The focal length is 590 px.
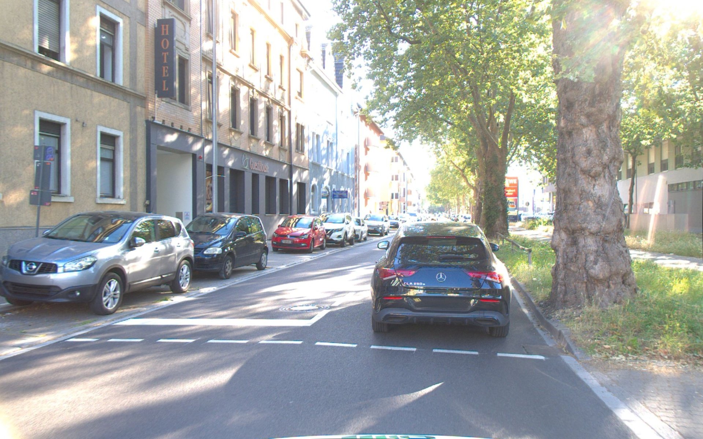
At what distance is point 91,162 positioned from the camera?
16579 mm

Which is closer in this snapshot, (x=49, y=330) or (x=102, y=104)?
(x=49, y=330)

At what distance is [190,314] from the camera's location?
9631 millimetres

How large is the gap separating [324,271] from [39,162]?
7615mm

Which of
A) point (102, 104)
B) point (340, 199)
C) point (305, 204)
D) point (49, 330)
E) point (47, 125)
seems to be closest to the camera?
point (49, 330)

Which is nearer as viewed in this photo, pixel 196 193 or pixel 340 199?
pixel 196 193

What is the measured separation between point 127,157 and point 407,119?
945 inches

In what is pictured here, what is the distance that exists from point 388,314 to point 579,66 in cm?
363

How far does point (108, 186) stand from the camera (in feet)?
58.7

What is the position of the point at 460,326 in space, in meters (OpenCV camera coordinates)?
(1.24, 1.27, 7.12)

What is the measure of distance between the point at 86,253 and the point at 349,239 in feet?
72.8

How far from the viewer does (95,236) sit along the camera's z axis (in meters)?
11.3

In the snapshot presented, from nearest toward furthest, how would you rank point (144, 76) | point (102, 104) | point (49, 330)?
1. point (49, 330)
2. point (102, 104)
3. point (144, 76)

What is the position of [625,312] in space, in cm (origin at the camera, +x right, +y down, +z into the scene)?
(357, 122, 787)

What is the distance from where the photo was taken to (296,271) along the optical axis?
53.6 ft

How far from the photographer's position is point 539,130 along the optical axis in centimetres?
3578

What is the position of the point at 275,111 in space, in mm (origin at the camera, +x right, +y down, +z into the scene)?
(-4602, -5632, 33457)

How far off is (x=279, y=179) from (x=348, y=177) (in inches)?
872

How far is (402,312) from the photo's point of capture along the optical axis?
6733 mm

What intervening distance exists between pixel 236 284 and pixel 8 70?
7063mm

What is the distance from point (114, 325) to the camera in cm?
892

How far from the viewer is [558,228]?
896 centimetres

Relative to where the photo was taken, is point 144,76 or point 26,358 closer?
point 26,358
